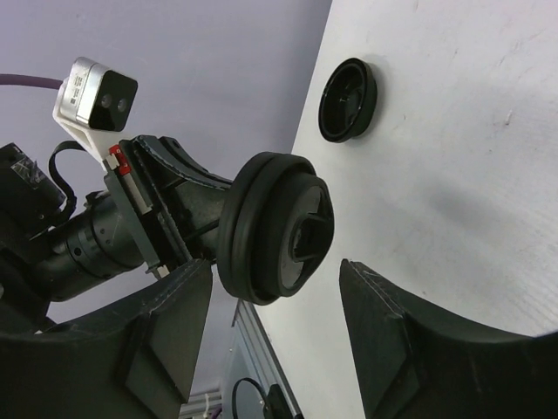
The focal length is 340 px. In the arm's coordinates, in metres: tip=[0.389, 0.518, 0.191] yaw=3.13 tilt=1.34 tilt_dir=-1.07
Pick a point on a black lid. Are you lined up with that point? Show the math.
Black lid: at (350, 96)
Spot straight below the gripper: (510, 254)
Offset right in the picture ≈ -0.151 m
Offset up in the picture ≈ 0.175 m
Picture right, in the arm's axes = (cos(yaw), sin(yaw)) = (cos(3.13), sin(3.13)) = (-1.000, 0.012)
Picture up, in the arm's axes = (-sin(yaw), cos(yaw)) = (-0.012, -1.000)
Move = offset right × picture right + offset up × picture up = -0.151 × (-1.000, 0.012) + 0.175 × (-0.012, -1.000) = (0.149, -0.177) m
New position = tip + move = (0.389, 0.518) + (0.149, -0.177) = (0.538, 0.341) m
Length of the move = √(0.149² + (-0.177)²) = 0.231 m
Lined up (within 0.02 m)? 0.231 ≥ 0.02, so no
